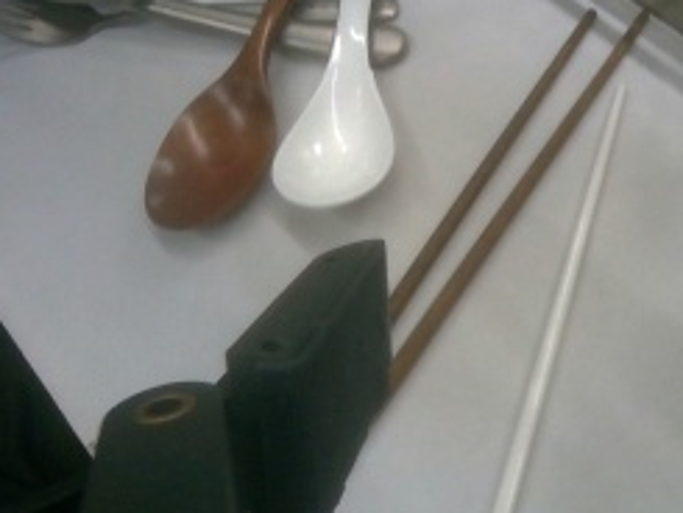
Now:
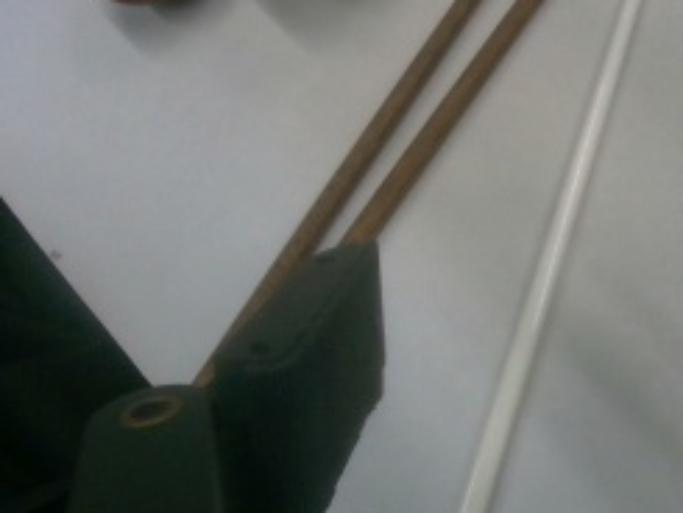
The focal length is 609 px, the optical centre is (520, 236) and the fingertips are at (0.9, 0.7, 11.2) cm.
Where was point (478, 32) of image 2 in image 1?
[459, 247]
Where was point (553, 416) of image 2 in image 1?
out of view
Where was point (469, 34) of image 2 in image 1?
[454, 246]
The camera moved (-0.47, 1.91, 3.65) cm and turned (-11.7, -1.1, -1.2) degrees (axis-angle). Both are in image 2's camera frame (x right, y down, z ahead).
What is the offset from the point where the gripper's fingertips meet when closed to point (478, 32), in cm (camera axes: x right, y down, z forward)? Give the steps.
In image 1: (459, 247)
Lens distortion: small
Without the rotation = (459, 247) rotated by (11.7, 1.1, 1.2) degrees = (471, 120)
Disparity in y = 120 − 32 = 88 px
Pixels from centre = 120 − 236 = -116 px
Depth = (focal length × move down − pixels from centre × move ahead) ÷ disparity = (609 × 1.91 − (-116) × 3.65) ÷ 88 = (1163.19 − (-423.4)) ÷ 88 = 1586.59 ÷ 88 = 18.0 cm
Right of the camera = (x − centre x) × depth ÷ focal length = (478 − 520) × 18.0 ÷ 609 = -1.2 cm
Down from the camera = (y − centre y) × depth ÷ focal length = (32 − 236) × 18.0 ÷ 609 = -6.0 cm
From the fingertips = (right, down, depth) − fingertips = (-1.2, -6.0, 18.0) − (0.9, 0.7, 11.2) = (-2.1, -6.7, 6.8) cm
Between the fingers? no
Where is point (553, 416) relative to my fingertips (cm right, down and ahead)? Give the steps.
In image 1: out of view, so can't triangulate
Depth by eye ≈ 15.6 cm
Right of the camera = (x − centre x) × depth ÷ focal length = (553 − 520) × 15.6 ÷ 609 = 0.8 cm
Down from the camera = (y − centre y) × depth ÷ focal length = (416 − 236) × 15.6 ÷ 609 = 4.6 cm
From the fingertips = (right, down, depth) − fingertips = (0.8, 4.6, 15.6) − (0.9, 0.7, 11.2) = (-0.1, 3.9, 4.4) cm
Between the fingers? no
